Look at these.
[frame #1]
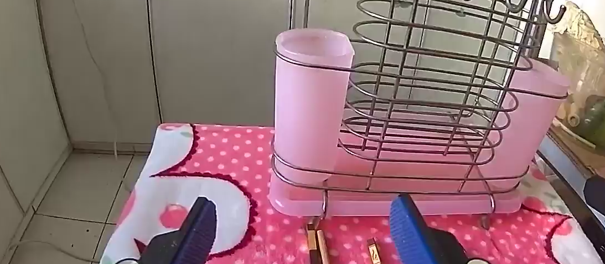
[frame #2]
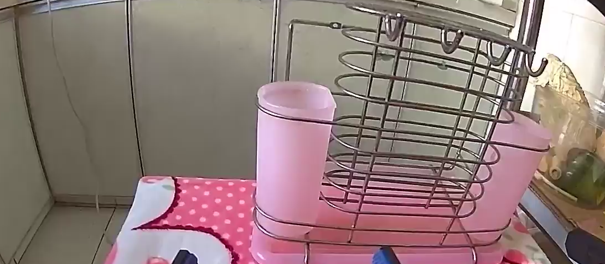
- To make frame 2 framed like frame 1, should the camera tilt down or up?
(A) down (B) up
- (A)
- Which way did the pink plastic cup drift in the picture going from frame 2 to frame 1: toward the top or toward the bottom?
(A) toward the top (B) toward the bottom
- (A)
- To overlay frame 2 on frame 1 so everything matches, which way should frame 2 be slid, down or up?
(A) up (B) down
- (A)
